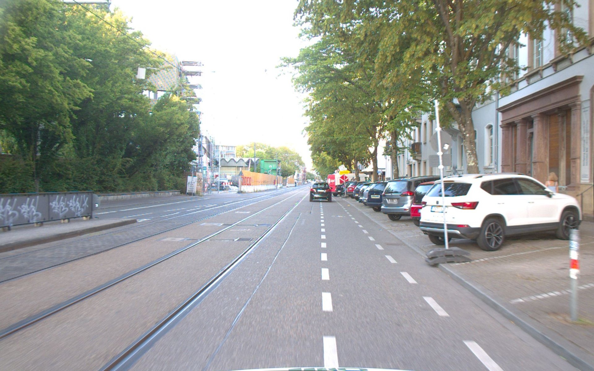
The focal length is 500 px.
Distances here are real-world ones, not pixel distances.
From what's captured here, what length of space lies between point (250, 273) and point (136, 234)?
646 centimetres

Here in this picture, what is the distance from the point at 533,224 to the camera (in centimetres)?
1138

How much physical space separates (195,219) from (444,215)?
10384mm

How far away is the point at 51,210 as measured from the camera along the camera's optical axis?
1534cm

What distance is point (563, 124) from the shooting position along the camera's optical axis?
1890 centimetres

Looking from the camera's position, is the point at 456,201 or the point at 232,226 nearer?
the point at 456,201

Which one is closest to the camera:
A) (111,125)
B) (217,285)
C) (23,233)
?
(217,285)

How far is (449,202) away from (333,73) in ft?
69.5

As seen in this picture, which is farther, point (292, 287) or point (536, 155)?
point (536, 155)

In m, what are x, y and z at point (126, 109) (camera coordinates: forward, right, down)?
(34.47, -12.10, -4.81)

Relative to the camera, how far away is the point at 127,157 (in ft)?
123

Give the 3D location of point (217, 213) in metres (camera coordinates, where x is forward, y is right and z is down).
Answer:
(22.38, -3.78, 1.32)

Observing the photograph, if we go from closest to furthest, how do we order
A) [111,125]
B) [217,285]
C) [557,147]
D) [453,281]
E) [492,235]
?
[217,285], [453,281], [492,235], [557,147], [111,125]

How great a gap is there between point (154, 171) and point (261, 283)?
4096 cm

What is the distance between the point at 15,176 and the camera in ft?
93.6

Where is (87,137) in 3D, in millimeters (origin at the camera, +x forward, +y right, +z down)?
(36169, -15557, -3085)

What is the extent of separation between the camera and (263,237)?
43.1 ft

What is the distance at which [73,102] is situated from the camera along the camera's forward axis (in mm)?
27609

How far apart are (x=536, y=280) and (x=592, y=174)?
1116 centimetres

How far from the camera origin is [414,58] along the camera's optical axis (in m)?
13.0

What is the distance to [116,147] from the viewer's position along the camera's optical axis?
36.7 metres

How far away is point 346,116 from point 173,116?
1412cm

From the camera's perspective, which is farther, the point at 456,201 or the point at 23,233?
the point at 23,233
